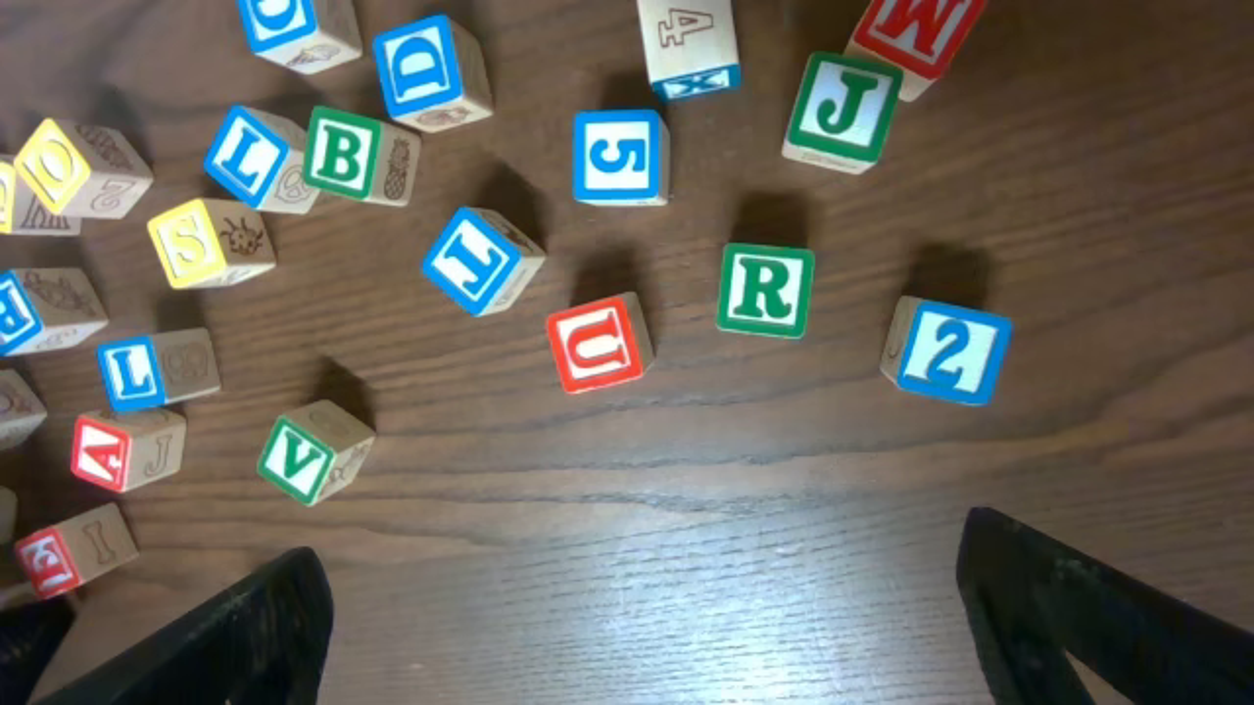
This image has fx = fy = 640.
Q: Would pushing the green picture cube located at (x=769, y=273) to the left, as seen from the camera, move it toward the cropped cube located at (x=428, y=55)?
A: yes
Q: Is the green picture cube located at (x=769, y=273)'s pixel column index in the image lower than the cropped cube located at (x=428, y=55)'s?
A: no
